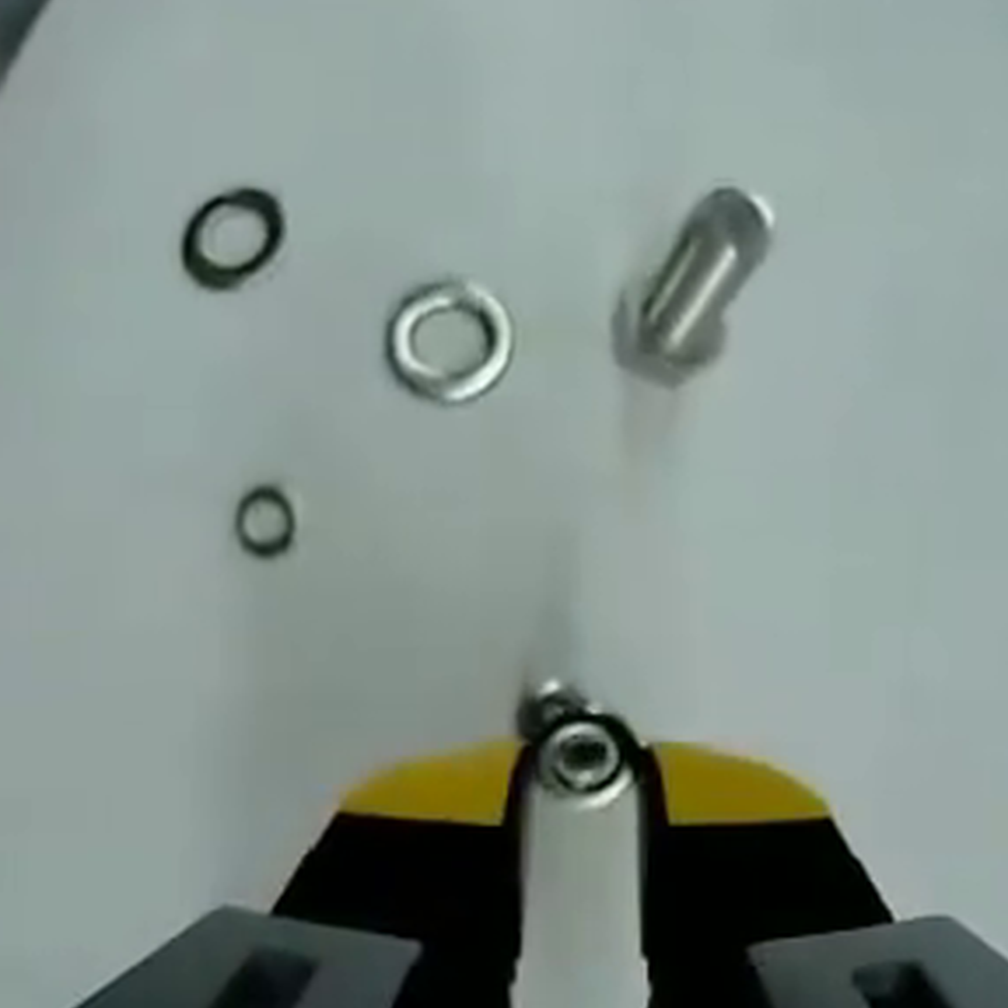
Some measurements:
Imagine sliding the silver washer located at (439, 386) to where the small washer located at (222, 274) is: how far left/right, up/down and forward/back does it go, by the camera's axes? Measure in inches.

2.7 inches to the left / 1.4 inches up / 0.1 inches forward

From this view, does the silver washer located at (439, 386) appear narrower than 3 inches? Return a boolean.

True

